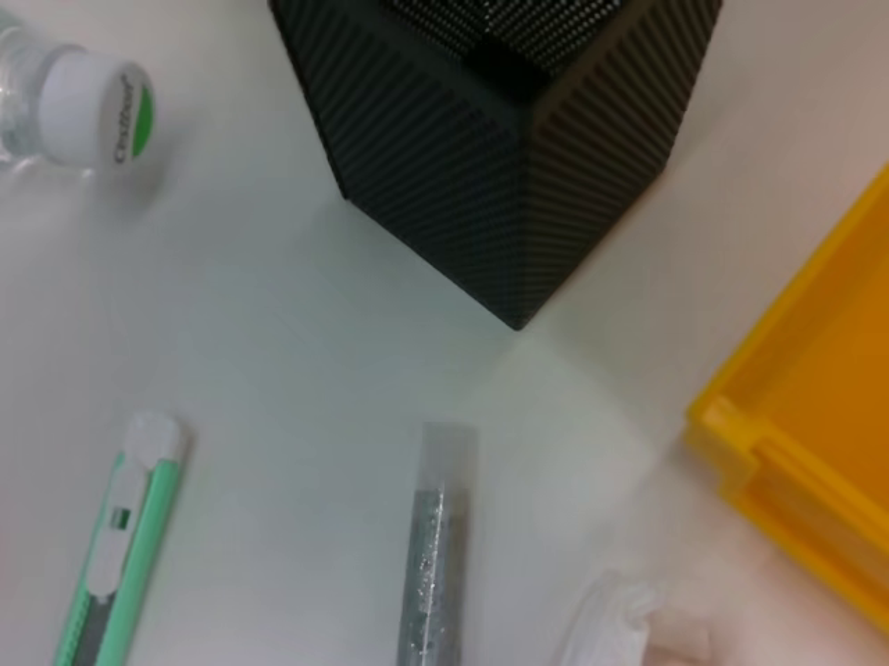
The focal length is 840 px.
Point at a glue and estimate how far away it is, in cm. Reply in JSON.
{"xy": [432, 569], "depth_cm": 21.6}
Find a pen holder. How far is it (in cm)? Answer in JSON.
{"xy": [486, 126], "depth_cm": 15.9}
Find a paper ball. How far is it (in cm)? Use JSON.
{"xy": [620, 625], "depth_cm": 20.7}
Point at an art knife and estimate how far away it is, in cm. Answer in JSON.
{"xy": [118, 555], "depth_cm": 22.2}
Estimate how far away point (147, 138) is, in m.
0.249
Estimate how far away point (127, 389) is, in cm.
24.0
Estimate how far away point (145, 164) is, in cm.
26.6
